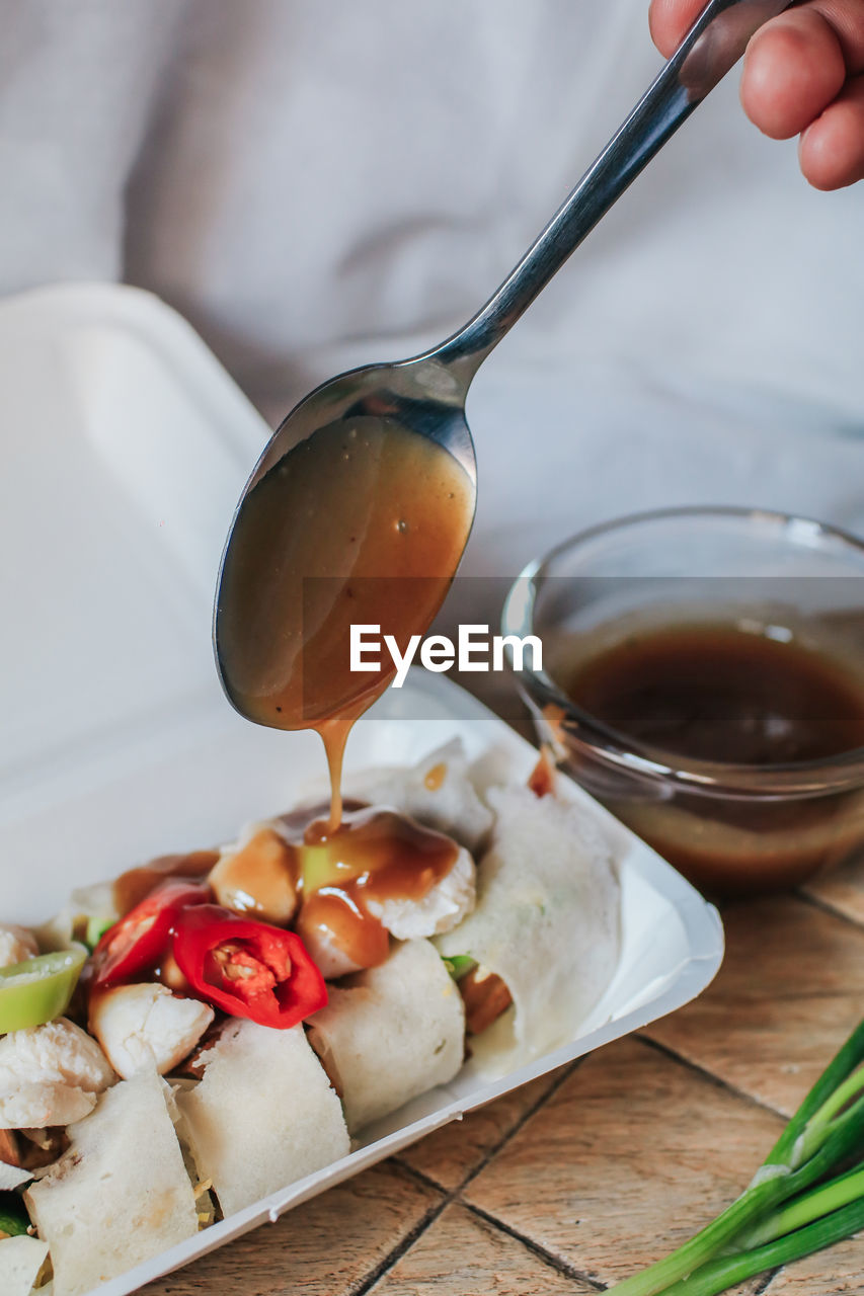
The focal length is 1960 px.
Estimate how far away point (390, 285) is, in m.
0.466
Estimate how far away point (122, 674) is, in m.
0.413
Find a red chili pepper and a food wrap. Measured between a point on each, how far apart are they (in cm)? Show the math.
Red chili pepper: at (246, 967), depth ~ 32.5 cm
Food wrap: at (541, 924), depth ~ 35.4 cm
Difference across the image ~ 5.1 cm
Depth difference = 35.4 - 32.5 = 2.9 cm
Straight-line distance = sqrt(difference across the image**2 + depth difference**2) = sqrt(5.1**2 + 2.9**2) = 5.9 cm
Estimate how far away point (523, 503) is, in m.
0.483
